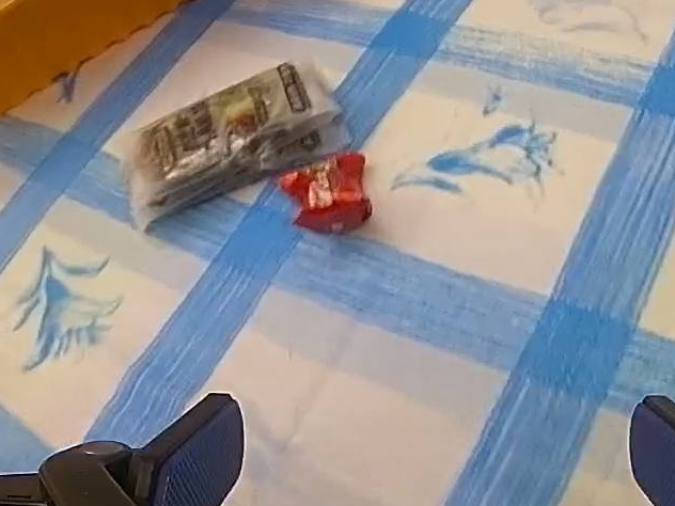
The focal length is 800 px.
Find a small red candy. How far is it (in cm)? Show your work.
Pixel: (329, 194)
Endpoints: (318, 162), (344, 231)
Apparent size = sqrt((344 - 318)^2 + (231 - 162)^2) = 74 px
Real size ≈ 2.5 cm
Distance = focal length * real size / apparent size = 800 * 2.5 / 74 = 27.0 cm
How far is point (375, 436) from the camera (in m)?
0.225
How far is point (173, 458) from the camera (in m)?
0.098
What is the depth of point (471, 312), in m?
0.245
